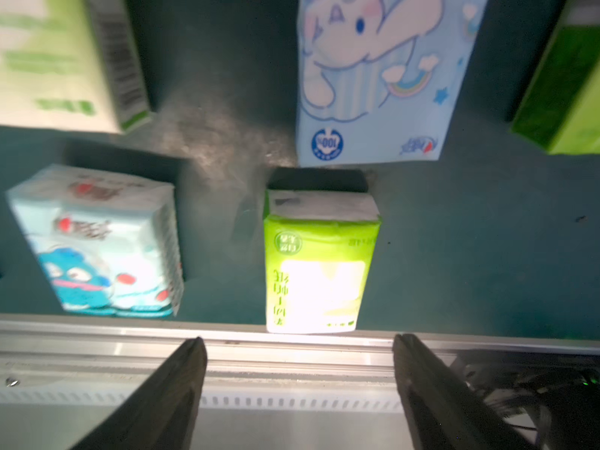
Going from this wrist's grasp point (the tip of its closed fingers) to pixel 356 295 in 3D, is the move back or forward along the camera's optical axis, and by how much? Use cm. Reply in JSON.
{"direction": "forward", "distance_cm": 3.2}

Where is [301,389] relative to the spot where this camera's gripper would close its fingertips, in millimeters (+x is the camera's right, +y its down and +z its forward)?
(3, 95, 143)

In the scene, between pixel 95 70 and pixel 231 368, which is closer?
pixel 95 70

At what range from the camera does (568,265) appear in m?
0.168

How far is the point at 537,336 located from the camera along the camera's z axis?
8.41 inches

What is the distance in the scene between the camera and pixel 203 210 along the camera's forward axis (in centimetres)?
13.0

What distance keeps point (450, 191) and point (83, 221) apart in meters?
0.167

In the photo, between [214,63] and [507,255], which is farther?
[507,255]

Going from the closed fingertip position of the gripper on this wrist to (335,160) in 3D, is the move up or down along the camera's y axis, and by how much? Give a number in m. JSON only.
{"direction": "up", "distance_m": 0.069}

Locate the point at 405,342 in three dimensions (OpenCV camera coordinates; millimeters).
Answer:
(38, 39, 93)

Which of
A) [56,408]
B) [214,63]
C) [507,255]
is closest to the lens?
[214,63]

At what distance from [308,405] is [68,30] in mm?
304

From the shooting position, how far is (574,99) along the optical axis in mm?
84

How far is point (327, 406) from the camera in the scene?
0.266 m

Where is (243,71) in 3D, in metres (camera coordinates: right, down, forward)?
(-0.022, -0.056, 0.095)

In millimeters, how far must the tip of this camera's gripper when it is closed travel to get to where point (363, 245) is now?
50

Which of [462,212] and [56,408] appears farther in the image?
[56,408]

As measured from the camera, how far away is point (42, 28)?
6.4 cm

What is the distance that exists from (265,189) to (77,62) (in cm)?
7.8

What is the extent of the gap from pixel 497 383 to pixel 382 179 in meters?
0.244

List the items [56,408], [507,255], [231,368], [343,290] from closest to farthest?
[343,290]
[507,255]
[231,368]
[56,408]

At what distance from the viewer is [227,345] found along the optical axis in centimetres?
20.0

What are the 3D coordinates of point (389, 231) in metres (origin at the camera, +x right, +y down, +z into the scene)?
(0.050, 0.003, 0.144)

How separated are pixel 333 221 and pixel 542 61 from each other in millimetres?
96

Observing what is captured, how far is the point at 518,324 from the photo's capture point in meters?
0.202

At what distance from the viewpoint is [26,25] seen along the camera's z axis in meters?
0.064

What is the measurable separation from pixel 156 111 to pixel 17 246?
0.119m
